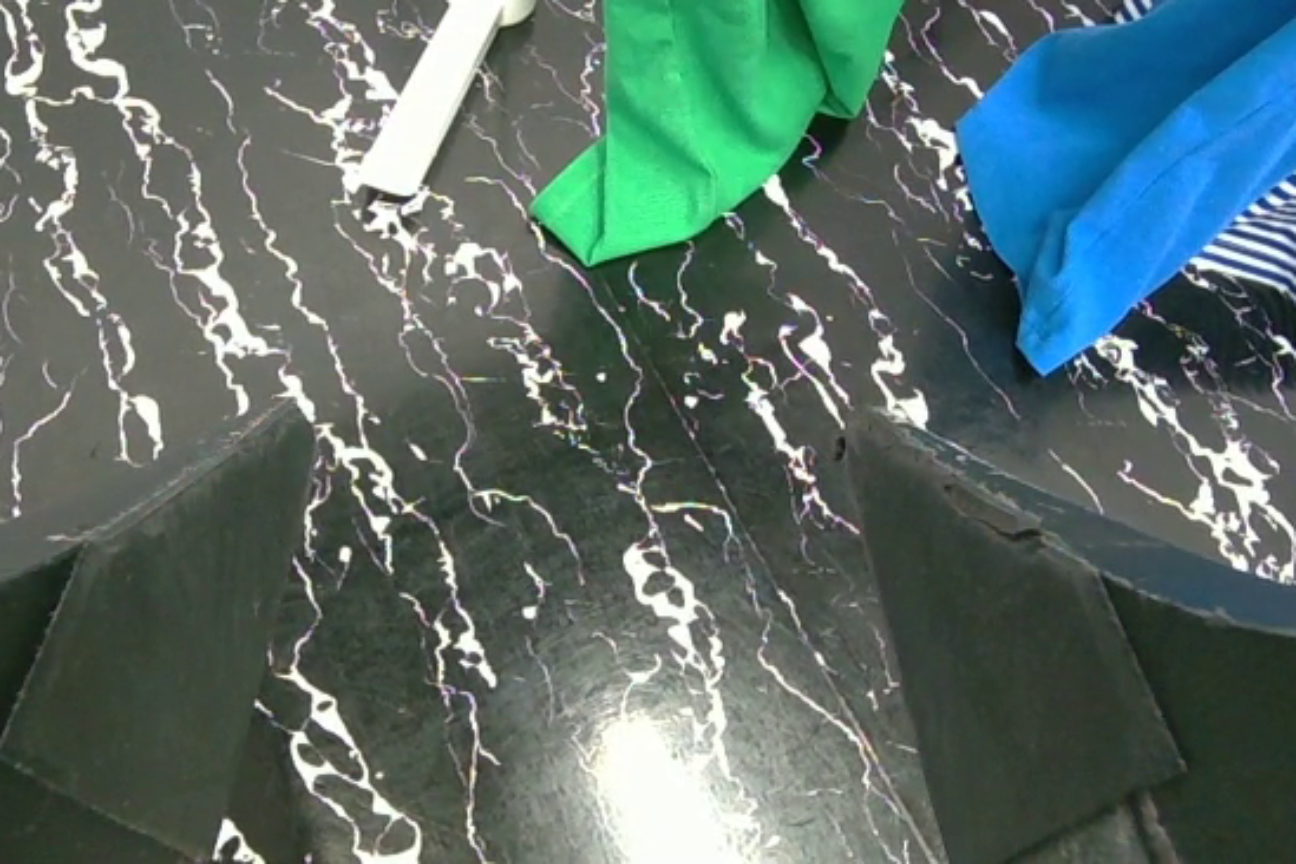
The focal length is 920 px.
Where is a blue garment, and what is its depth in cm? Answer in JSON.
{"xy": [1233, 114], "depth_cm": 45.2}
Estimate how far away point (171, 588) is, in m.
0.100
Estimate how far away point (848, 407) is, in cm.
49.6
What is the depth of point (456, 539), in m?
0.438
